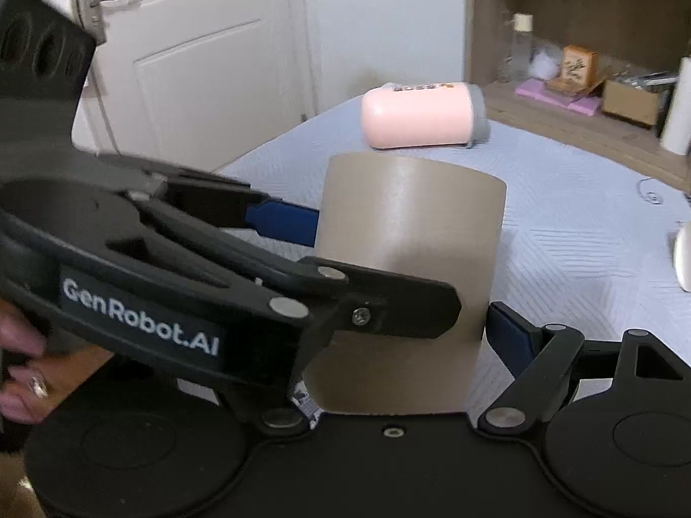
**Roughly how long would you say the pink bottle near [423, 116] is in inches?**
~4.6 inches

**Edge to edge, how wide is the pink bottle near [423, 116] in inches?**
~2.3 inches

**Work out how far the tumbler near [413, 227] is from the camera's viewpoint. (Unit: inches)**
~4.4 inches

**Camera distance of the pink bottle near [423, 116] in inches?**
~13.1 inches

